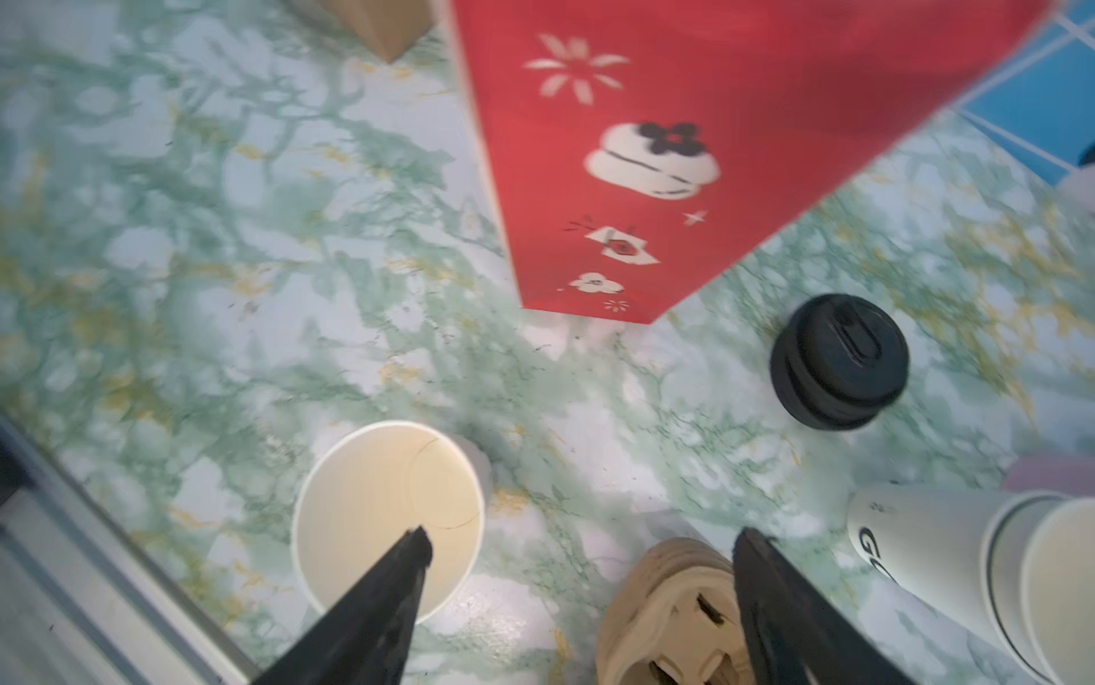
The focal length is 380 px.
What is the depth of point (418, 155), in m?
0.330
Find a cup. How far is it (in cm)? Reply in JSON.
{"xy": [1024, 591], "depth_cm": 17.8}
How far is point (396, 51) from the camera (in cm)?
33.8
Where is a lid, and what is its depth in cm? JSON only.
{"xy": [853, 348], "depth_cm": 27.5}
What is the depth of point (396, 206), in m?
0.321
